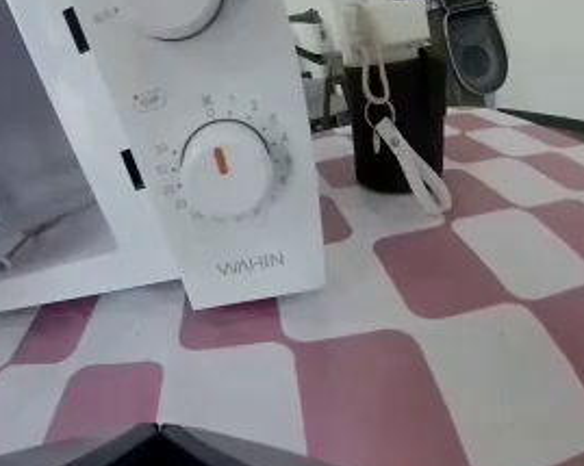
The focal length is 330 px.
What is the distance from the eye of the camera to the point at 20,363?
0.162 meters

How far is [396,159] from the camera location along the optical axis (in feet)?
0.894

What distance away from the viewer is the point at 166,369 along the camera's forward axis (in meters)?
0.160

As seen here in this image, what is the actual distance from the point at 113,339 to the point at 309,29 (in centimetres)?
303.5

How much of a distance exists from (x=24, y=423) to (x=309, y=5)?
11.170 feet

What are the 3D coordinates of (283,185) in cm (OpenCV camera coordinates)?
(-0.3, -2.1, 14.9)

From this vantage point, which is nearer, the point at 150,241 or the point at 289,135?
the point at 289,135

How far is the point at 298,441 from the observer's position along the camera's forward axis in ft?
0.414

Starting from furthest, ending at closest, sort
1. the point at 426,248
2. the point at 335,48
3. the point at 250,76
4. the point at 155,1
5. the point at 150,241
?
the point at 335,48 > the point at 426,248 > the point at 150,241 > the point at 250,76 > the point at 155,1

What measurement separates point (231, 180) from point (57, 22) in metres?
0.115

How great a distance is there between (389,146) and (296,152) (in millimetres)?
143

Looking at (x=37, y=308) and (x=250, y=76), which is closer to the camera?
(x=250, y=76)

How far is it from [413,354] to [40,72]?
0.757 feet

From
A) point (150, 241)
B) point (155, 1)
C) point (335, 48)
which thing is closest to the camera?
point (155, 1)

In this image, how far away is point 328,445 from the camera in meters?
0.124

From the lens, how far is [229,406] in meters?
0.141

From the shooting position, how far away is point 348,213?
277 millimetres

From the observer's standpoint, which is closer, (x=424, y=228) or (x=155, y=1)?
(x=155, y=1)

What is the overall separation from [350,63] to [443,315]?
19.0 centimetres

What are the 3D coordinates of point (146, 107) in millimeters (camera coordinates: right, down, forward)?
(-55, -53, 121)

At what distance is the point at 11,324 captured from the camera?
7.79 inches

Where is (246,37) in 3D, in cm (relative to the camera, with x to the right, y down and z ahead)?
(-1.3, -7.3, 11.7)

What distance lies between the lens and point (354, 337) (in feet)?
0.565
